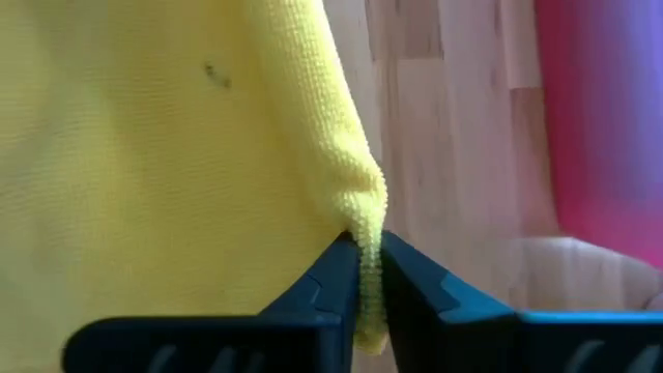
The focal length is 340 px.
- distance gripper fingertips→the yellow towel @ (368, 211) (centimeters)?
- 1.6 centimetres
